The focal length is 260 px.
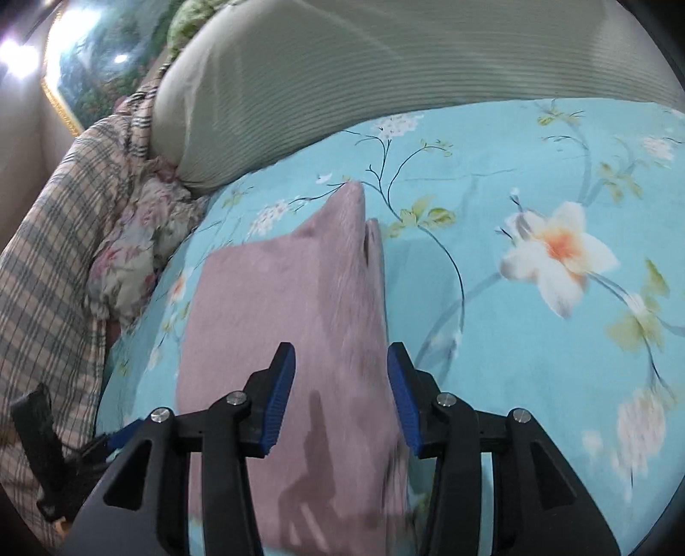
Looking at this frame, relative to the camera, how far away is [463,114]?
30.8cm

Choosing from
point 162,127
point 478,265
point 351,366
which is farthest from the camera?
point 162,127

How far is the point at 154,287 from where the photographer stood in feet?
1.761

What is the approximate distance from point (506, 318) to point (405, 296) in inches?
3.28

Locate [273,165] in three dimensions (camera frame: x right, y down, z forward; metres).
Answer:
(-0.141, -0.243, 0.480)

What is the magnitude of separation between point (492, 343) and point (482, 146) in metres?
0.251

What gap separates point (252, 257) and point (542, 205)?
307 millimetres

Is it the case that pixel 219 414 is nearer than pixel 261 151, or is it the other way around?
pixel 219 414

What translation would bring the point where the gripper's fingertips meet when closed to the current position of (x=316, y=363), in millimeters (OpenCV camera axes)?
(-19, 13, 37)

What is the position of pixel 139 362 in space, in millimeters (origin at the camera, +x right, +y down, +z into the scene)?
(-379, 140, 367)

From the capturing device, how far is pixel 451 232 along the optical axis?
222mm

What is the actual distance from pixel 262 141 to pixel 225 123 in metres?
0.090

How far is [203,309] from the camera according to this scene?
0.259 meters

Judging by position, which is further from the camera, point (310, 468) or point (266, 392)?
point (310, 468)

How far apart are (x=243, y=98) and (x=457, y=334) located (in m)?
0.492

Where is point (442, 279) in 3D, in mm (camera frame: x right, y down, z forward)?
(79, -6, 203)

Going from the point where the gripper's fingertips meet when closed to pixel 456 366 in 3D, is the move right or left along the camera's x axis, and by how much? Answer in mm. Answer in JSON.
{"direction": "right", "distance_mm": 74}

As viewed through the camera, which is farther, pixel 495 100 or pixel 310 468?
pixel 495 100

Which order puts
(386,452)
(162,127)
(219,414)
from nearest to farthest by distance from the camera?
(219,414)
(386,452)
(162,127)

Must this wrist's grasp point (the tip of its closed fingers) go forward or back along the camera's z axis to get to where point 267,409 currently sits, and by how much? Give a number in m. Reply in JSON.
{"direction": "back", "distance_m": 0.053}

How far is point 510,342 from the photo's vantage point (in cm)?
14.9

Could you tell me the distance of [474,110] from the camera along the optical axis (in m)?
0.301

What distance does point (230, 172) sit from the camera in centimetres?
52.8

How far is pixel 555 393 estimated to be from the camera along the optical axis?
115mm

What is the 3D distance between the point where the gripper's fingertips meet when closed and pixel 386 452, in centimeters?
5.6

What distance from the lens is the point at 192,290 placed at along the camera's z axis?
0.398 meters

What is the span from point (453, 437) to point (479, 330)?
122 mm
